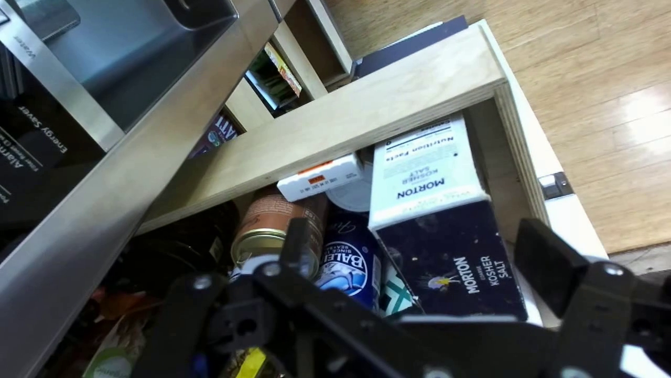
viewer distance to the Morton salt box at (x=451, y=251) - 9.4 inches.
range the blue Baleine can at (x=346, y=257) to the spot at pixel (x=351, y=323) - 11.0 inches.
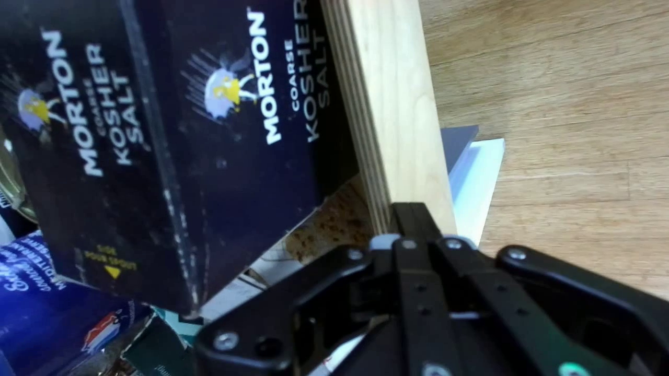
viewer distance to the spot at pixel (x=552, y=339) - 3.1 inches.
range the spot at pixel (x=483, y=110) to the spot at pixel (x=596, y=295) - 53.3 inches.
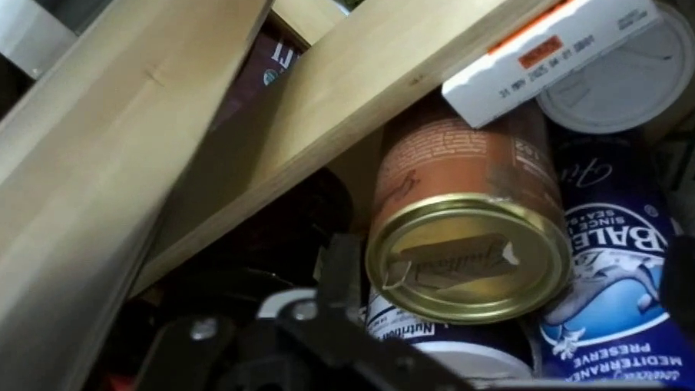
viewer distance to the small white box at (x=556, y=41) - 7.0 inches.
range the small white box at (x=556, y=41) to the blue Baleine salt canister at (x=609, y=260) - 3.6 inches.
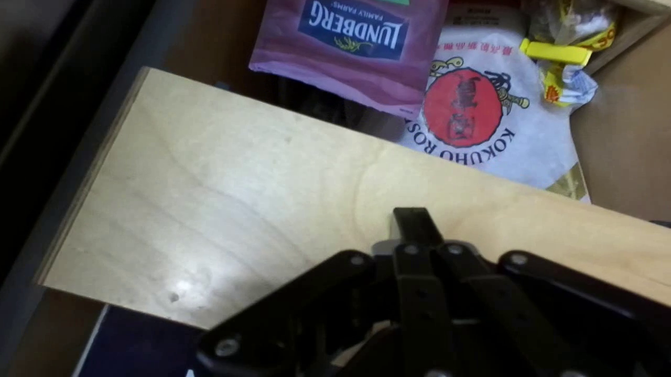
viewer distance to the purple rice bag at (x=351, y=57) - 12.3 inches.
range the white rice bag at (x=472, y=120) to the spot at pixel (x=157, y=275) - 12.9 inches.
